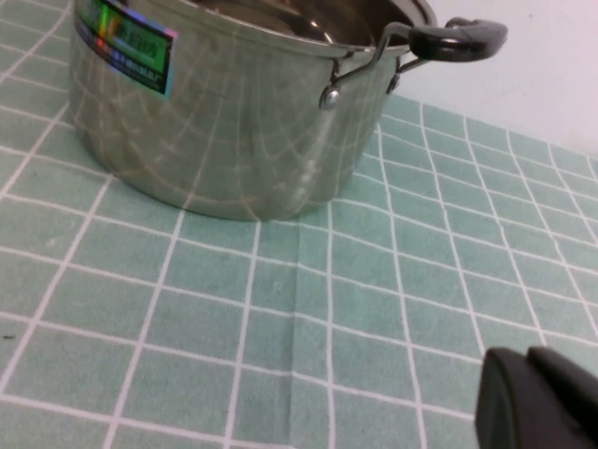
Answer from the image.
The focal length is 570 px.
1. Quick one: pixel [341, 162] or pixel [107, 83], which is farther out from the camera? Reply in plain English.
Pixel [341, 162] is deeper.
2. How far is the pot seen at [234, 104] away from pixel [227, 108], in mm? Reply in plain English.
Somewhere around 5 millimeters.
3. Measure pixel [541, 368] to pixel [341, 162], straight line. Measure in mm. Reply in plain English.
approx 284 millimeters
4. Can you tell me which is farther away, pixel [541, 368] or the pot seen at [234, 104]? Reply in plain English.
The pot seen at [234, 104] sits farther back.
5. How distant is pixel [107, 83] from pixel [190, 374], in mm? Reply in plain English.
Somewhere around 169 millimeters.
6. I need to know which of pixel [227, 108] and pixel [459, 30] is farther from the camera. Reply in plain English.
Pixel [227, 108], by depth.
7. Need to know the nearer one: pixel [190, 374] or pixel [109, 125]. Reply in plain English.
Pixel [190, 374], by the look of it.
